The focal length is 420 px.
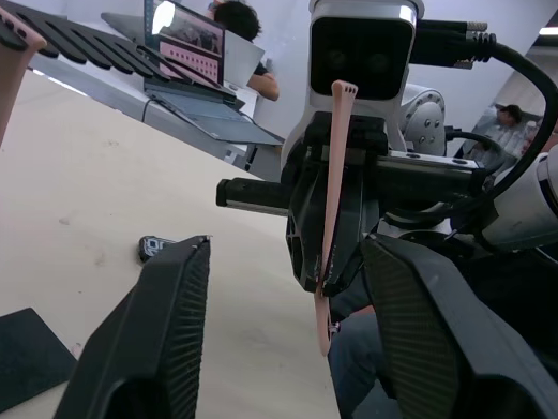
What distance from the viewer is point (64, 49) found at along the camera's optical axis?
0.12 m

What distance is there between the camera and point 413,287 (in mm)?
74

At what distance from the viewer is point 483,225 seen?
1.154 feet

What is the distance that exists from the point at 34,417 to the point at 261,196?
152 mm

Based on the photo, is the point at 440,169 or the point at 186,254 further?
the point at 440,169

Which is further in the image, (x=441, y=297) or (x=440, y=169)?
(x=440, y=169)

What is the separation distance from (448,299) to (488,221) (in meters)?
0.31

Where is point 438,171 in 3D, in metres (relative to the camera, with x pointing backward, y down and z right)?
(-0.193, -0.017, 0.071)

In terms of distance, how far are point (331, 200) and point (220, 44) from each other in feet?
3.82

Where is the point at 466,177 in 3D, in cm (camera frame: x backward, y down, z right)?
(-19.0, -1.4, 8.2)

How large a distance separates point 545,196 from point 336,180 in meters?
0.25

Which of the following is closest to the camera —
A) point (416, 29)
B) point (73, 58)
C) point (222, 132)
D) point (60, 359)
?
point (73, 58)

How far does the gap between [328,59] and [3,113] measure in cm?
12.4

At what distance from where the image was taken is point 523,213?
0.33 meters

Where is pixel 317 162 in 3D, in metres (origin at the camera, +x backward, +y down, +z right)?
(-0.182, -0.020, 0.016)

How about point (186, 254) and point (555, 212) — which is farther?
point (555, 212)

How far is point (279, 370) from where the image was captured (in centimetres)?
31.0

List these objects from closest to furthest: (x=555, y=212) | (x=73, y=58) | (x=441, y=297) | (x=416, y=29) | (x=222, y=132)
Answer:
(x=441, y=297) < (x=73, y=58) < (x=416, y=29) < (x=555, y=212) < (x=222, y=132)

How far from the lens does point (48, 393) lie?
8.11 inches

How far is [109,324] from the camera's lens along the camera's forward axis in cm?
6.5

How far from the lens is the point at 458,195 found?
194mm

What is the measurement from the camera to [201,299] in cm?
8.4

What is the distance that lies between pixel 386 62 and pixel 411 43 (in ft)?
0.04
